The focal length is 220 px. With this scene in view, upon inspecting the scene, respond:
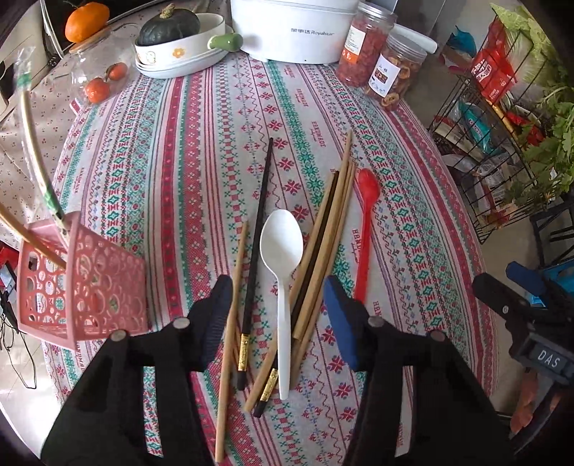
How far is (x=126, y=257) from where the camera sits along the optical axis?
0.143m

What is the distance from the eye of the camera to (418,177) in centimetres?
23.2

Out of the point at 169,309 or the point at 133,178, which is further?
the point at 133,178

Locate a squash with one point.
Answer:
(174,35)

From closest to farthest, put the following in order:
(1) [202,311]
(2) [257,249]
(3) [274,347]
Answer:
(1) [202,311]
(3) [274,347]
(2) [257,249]

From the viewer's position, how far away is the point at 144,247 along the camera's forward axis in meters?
0.178

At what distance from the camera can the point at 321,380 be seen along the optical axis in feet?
0.490

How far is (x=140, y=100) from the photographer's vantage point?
24.2cm

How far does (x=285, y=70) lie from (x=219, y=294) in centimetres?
33.3

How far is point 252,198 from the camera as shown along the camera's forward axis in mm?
205

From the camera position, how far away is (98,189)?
190 mm

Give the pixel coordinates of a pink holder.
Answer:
(83,283)

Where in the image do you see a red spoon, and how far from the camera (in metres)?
(365, 229), 0.199 metres

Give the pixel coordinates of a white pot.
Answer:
[294,28]

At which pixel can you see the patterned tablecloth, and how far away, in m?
(187, 151), 0.218 m

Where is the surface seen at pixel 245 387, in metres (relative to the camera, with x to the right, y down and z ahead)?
(-0.026, 0.133, 0.144)

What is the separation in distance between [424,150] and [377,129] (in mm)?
78

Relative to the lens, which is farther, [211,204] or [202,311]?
[211,204]

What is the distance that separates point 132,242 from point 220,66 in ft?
0.970

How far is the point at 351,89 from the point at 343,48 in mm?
77

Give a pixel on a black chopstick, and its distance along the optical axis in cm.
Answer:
(257, 229), 19.1 cm

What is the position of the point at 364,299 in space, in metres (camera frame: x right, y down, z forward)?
(0.077, 0.066, 0.176)

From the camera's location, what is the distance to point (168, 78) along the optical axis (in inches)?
10.01
